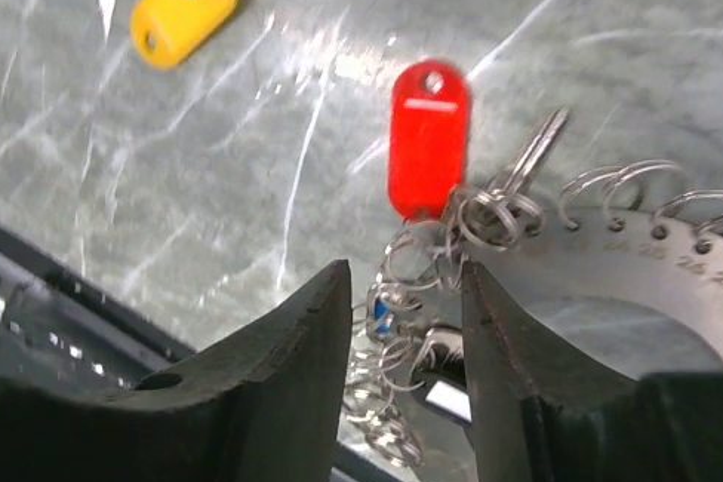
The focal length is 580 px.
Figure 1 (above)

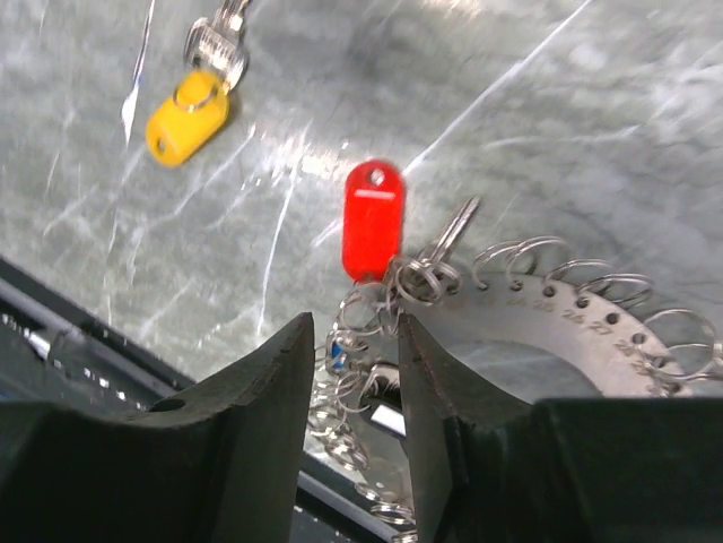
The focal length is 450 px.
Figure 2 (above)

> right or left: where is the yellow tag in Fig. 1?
Left
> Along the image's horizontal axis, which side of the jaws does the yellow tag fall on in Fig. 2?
Left
